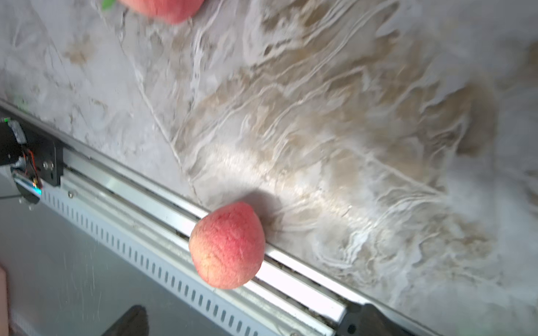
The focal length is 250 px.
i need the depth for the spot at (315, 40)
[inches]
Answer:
7.7in
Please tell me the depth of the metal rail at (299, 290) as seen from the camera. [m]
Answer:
0.246m
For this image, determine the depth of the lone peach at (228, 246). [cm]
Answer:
19.4cm
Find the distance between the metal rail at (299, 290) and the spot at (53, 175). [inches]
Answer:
14.9in
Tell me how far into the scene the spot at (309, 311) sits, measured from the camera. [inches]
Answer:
9.8in
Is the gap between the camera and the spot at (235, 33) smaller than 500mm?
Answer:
Yes
